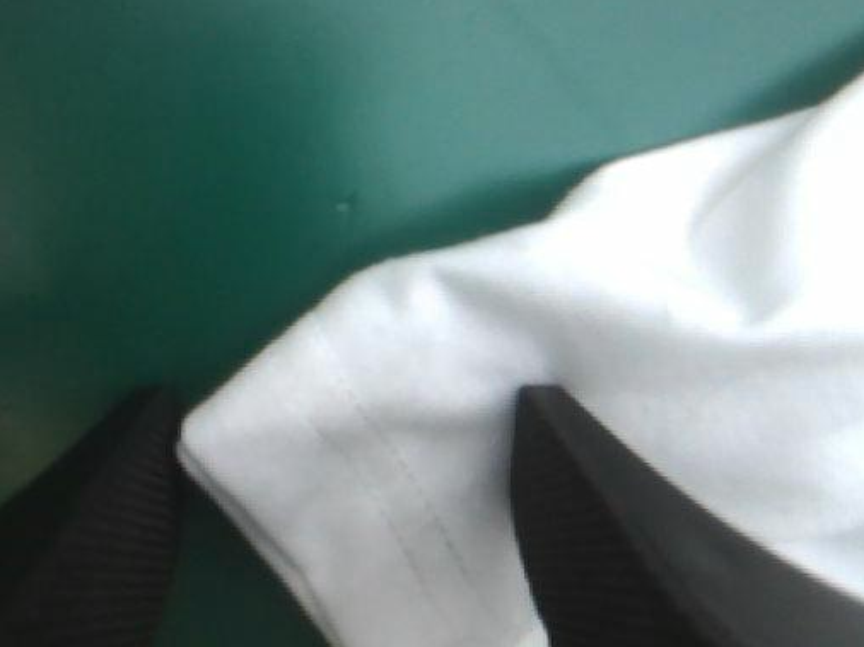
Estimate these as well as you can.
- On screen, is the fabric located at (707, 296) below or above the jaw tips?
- Above.
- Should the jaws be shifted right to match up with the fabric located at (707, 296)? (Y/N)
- Y.
